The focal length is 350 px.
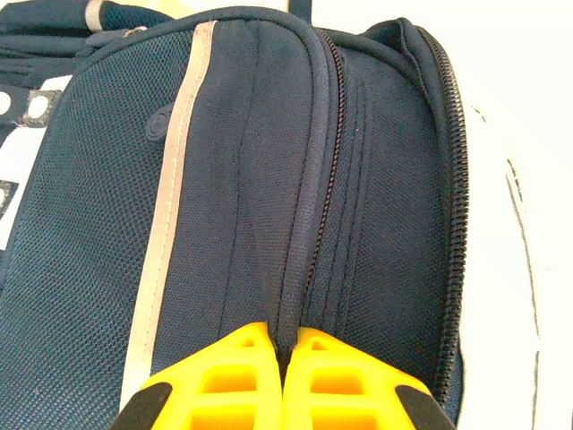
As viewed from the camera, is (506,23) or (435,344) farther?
(506,23)

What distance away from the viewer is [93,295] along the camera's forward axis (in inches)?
4.93

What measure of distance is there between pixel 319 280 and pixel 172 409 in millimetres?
54

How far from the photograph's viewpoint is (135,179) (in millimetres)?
131

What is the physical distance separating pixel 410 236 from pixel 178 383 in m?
0.084

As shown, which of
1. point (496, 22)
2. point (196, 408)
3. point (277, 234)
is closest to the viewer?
point (196, 408)

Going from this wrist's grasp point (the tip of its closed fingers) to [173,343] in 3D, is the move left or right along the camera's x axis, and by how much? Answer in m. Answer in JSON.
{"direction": "left", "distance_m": 0.036}

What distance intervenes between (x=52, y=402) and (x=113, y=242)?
0.057 metres

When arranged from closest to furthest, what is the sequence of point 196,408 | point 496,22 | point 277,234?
point 196,408 < point 277,234 < point 496,22

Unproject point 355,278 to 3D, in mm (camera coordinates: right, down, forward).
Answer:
(24, 19, 110)

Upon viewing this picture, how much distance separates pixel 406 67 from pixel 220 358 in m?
0.119

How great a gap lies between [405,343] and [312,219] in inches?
1.94

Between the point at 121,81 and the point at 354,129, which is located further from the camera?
the point at 121,81

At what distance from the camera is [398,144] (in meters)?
0.124

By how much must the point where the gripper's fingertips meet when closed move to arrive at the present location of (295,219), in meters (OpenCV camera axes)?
(0.003, -0.034, 0.003)

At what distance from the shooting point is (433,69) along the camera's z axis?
0.400 ft

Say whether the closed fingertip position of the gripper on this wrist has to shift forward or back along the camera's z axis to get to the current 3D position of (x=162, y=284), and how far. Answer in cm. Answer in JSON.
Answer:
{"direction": "forward", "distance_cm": 2.6}

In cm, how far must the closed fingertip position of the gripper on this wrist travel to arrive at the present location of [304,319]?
0.9

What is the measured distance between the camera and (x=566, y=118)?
0.367 m

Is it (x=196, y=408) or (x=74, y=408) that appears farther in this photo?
(x=74, y=408)

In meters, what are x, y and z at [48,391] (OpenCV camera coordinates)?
(-0.079, 0.059, 0.118)

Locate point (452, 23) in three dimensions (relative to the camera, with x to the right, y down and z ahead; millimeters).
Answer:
(182, -205, 368)

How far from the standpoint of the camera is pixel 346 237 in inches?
4.21

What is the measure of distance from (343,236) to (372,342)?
0.108 feet

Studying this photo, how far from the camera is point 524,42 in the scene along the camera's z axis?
0.375 meters

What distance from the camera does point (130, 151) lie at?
0.134 meters

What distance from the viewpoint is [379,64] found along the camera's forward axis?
0.435 feet
